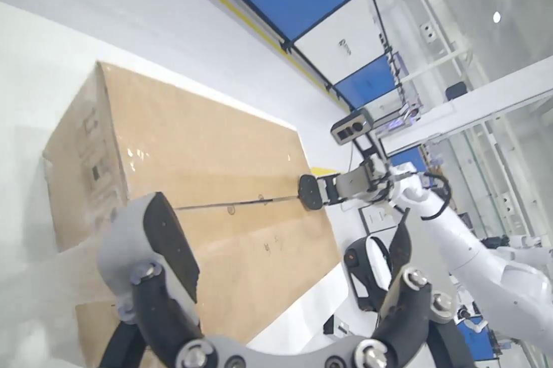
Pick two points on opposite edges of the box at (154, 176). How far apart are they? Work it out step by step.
Real span ≈ 34.4 cm
Edges: (59, 122), (325, 275)
Span in pixels = √((325 - 59)² + (275 - 122)²) = 307 px
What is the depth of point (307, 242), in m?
0.334
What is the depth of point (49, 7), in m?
0.880
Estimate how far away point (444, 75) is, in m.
6.384
